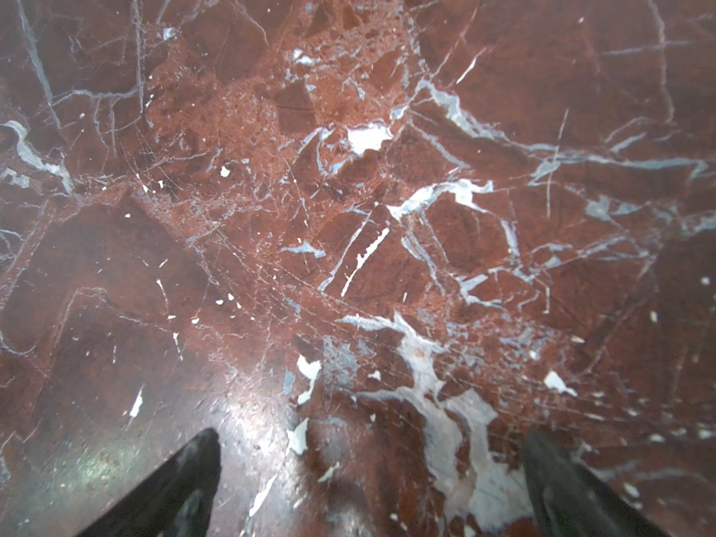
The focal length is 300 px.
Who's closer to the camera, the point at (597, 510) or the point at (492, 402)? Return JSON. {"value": "point at (597, 510)"}
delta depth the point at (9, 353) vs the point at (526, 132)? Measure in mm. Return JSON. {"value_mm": 56}
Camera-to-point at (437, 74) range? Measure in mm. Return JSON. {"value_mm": 140}
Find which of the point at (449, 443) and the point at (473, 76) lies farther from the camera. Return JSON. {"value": "point at (473, 76)"}
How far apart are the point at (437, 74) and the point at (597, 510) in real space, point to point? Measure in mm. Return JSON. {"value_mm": 154}
